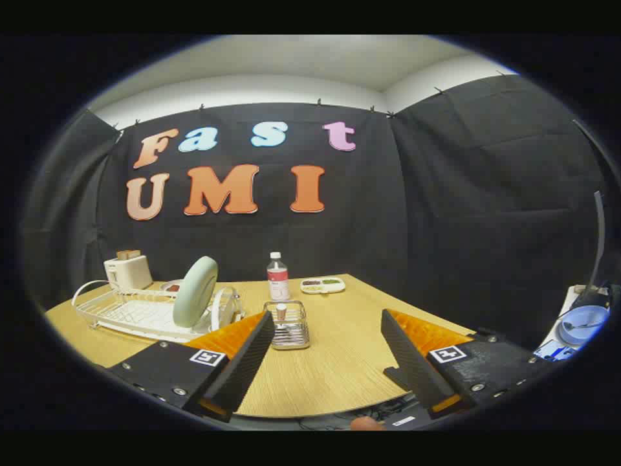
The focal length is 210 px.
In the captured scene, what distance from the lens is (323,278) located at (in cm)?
83.6

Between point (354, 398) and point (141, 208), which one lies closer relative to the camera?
point (354, 398)

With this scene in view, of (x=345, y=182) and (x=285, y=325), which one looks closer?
(x=285, y=325)

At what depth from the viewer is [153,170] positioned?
809 millimetres

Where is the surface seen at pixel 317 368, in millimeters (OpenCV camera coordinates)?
(8, 233, 257)

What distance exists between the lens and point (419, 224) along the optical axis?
93.1 centimetres

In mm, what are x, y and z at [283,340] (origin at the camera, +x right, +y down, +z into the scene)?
(-47, 203, 306)

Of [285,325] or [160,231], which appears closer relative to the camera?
[285,325]

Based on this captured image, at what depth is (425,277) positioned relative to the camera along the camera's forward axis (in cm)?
88.5

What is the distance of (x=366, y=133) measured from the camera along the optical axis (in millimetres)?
1020

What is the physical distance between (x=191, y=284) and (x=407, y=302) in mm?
1011

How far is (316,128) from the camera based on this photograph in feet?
3.177

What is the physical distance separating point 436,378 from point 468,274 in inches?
34.88

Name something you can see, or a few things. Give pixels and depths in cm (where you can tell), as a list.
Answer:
- white wire dish rack (139,314)
- shallow white divided dish (322,285): 73.8 cm
- cream toaster (126,270)
- blue bowl (583,321)
- pale green plate (195,290): 29.0 cm
- small metal wire basket (287,325)

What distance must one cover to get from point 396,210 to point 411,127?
1.818 feet

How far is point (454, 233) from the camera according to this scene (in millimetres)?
759

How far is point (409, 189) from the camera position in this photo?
0.976 m

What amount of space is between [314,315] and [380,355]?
0.234m
